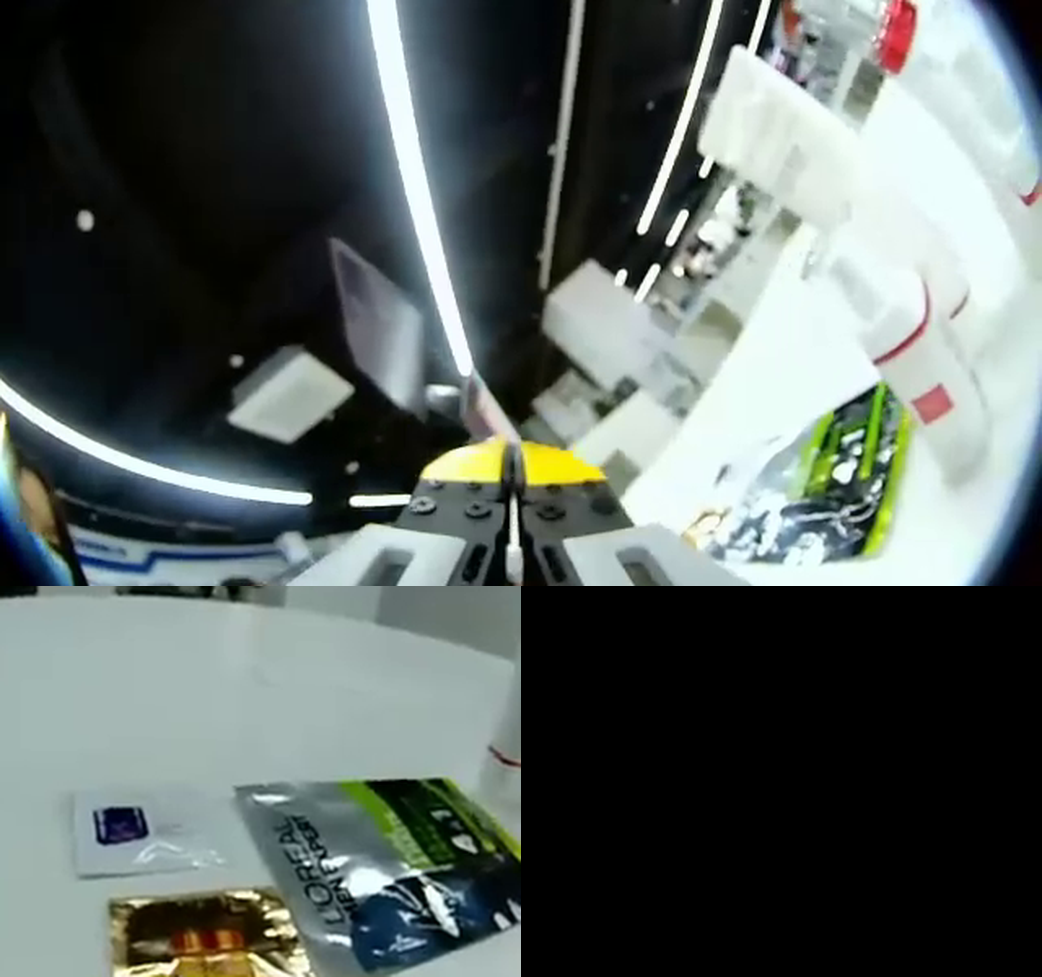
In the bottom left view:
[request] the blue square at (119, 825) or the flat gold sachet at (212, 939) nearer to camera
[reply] the flat gold sachet
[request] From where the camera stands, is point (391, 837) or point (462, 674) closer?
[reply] point (391, 837)
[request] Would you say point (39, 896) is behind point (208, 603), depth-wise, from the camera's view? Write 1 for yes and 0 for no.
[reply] 0
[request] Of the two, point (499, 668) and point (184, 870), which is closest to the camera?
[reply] point (184, 870)
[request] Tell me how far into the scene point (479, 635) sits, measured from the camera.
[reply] about 270.1 cm
